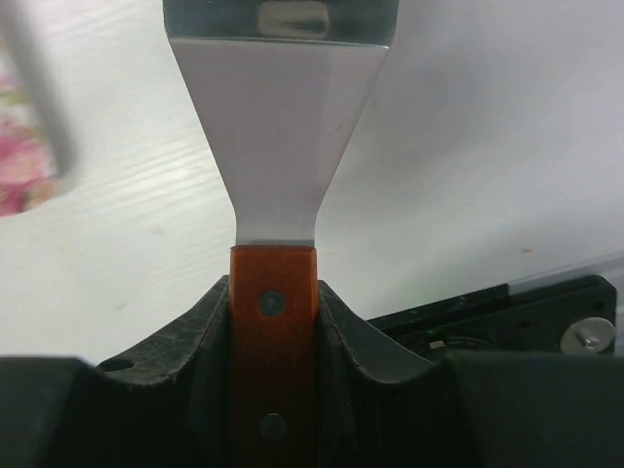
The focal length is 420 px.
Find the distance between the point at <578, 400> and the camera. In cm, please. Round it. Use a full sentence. Measured from the camera, the point at <578, 400> is 3 centimeters away.
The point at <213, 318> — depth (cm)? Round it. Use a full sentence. The point at <213, 318> appears at a camera distance of 10 centimeters.
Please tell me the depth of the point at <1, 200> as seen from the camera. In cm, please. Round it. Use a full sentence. The distance from the camera to the point at <1, 200> is 19 centimeters.
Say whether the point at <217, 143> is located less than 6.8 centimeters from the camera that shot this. no
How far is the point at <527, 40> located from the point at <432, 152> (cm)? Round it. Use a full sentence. In the real scene, the point at <527, 40> and the point at <432, 152> are separated by 6 centimeters, point to point.
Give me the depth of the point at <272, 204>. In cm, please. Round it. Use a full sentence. The distance from the camera to the point at <272, 204> comes out to 12 centimeters.
